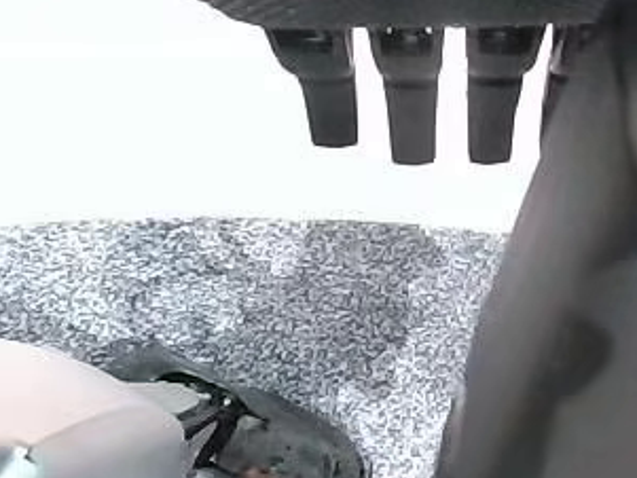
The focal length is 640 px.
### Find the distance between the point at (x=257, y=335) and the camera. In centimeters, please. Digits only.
48.9

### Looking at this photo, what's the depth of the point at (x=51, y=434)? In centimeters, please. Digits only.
23.3

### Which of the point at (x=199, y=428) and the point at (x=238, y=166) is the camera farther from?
point at (x=238, y=166)

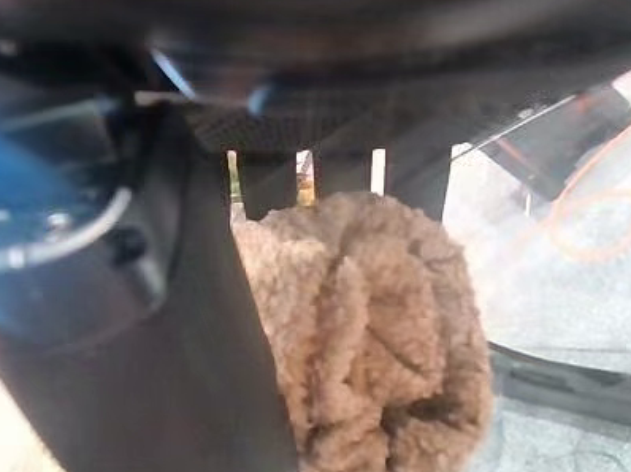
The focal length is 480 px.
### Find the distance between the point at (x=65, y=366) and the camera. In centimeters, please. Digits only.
5.9

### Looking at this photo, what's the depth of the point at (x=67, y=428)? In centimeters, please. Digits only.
6.3

